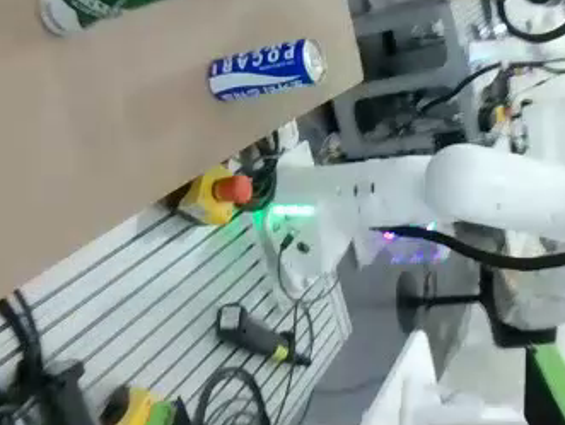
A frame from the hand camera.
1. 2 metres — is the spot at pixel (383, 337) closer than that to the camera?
no
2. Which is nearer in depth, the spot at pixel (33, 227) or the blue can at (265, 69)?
the spot at pixel (33, 227)
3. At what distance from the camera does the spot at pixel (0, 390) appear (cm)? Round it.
about 58 centimetres
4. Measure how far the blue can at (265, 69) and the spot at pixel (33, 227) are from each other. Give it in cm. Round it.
about 31 centimetres
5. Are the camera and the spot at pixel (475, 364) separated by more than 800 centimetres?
no
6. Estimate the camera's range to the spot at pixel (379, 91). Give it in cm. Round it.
about 278 centimetres
